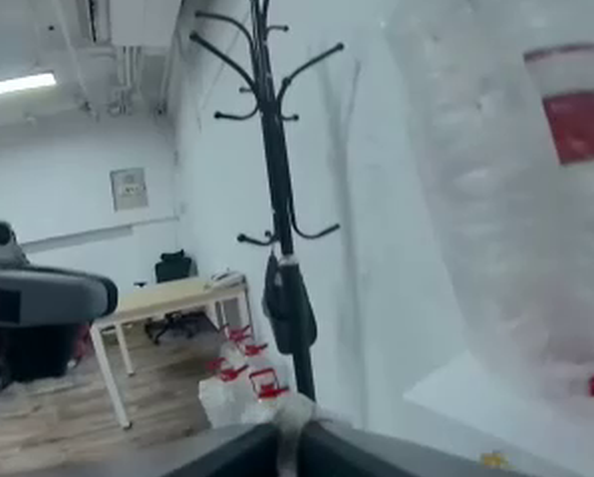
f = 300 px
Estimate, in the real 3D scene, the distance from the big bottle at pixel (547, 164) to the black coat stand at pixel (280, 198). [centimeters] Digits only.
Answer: 57.2
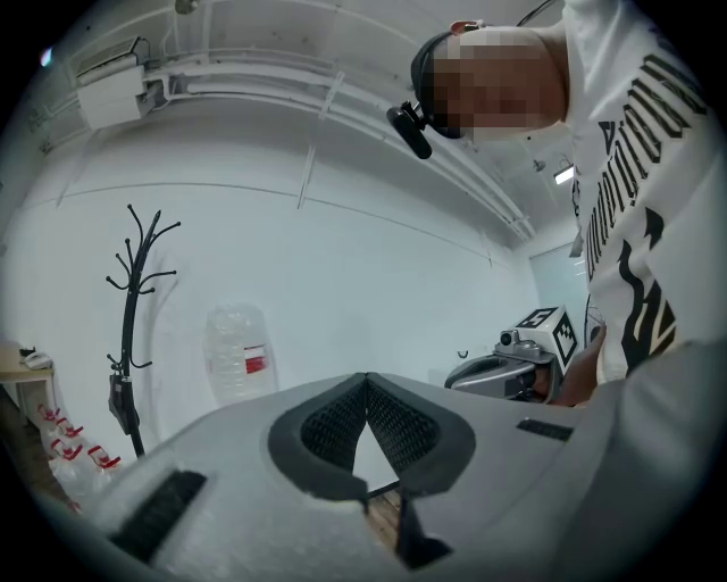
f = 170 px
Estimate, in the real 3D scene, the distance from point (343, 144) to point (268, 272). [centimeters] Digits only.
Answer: 145.8
